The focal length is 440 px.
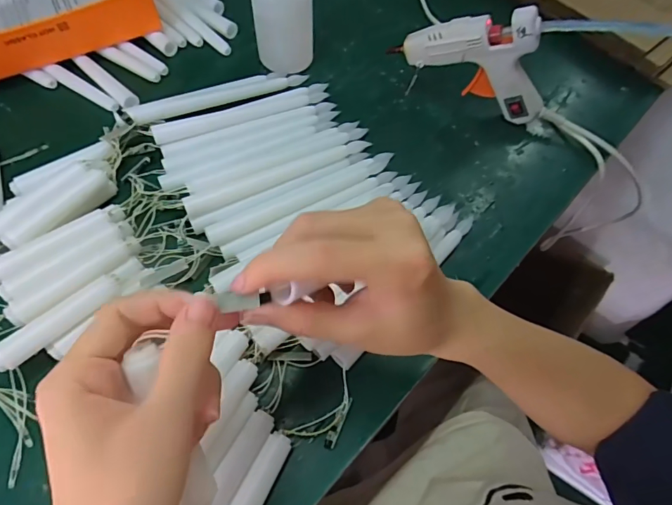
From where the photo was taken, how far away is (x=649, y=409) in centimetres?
28.4

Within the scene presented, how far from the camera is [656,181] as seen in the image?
2.237ft

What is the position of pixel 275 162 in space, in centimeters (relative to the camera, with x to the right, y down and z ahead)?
(-5.5, -8.2, 40.0)

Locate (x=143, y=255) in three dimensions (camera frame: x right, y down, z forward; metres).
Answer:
(-0.157, 0.003, 0.359)

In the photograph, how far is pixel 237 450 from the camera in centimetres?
29.0

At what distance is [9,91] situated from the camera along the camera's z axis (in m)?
0.441

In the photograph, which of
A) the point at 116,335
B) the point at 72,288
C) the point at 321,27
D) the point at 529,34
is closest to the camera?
the point at 116,335

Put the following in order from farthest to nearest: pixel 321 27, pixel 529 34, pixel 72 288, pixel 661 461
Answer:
pixel 321 27 > pixel 529 34 > pixel 72 288 > pixel 661 461

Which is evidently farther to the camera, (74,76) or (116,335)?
(74,76)

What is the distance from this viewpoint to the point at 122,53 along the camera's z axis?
453mm

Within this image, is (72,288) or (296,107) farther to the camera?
(296,107)

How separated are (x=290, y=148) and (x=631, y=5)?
43.0 cm

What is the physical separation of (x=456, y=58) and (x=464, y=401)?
1.298 ft

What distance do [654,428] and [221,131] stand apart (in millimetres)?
404

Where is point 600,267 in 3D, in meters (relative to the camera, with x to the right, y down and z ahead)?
(0.516, 0.029, 0.864)

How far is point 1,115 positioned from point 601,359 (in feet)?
1.830

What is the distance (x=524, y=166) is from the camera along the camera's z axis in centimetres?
41.3

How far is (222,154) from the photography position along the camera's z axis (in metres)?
0.404

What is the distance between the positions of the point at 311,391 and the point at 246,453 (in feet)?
0.216

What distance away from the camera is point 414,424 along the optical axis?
59.1 centimetres

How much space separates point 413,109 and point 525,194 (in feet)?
0.455

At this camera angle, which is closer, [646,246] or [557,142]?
[557,142]

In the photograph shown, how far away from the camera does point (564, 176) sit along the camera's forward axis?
1.340ft
